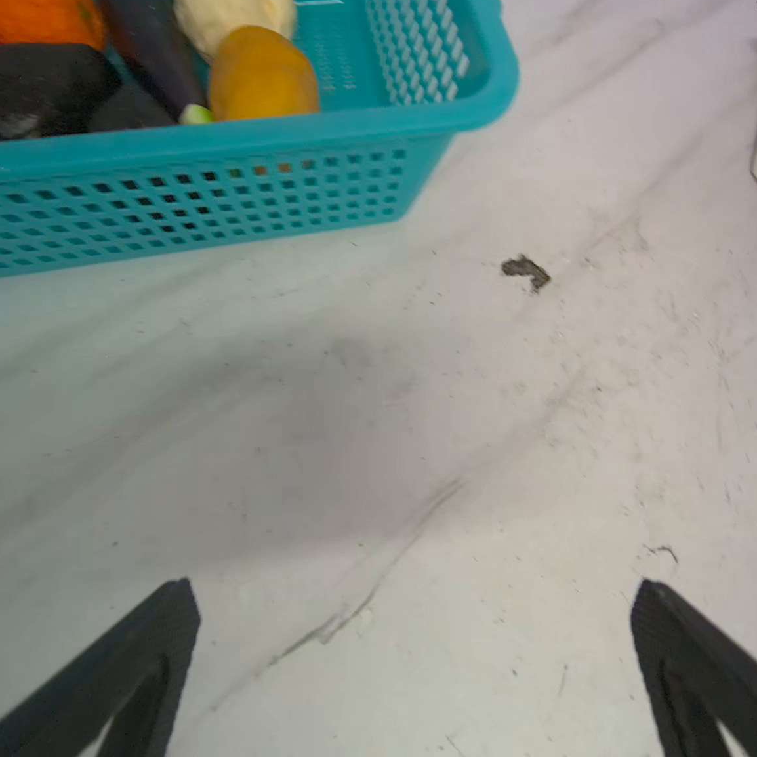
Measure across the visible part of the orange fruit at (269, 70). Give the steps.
Physical size ≈ 5.3 cm
Opposite edges: (211, 75), (312, 67)
Size in the image = √((312 − 211)² + (75 − 67)²) = 101 px
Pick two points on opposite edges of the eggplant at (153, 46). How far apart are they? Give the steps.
Physical size ≈ 3.9 cm
Opposite edges: (123, 59), (184, 35)
Size in the image = √((184 − 123)² + (59 − 35)²) = 66 px
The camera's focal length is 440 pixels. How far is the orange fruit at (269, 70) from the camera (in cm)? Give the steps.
Distance from the camera = focal length × physical size ÷ size in the image = 440 × 5.3 ÷ 101 = 23.1 cm
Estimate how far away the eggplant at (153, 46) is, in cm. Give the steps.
Distance from the camera = focal length × physical size ÷ size in the image = 440 × 3.9 ÷ 66 = 26.0 cm
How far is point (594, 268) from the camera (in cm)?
29.0
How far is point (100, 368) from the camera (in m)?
0.23
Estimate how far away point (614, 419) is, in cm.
25.3
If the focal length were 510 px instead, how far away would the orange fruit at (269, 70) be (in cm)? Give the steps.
Distance from the camera = focal length × physical size ÷ size in the image = 510 × 5.3 ÷ 101 = 26.8 cm
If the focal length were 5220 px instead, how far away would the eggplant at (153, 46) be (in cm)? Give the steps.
Distance from the camera = focal length × physical size ÷ size in the image = 5220 × 3.9 ÷ 66 = 308.5 cm
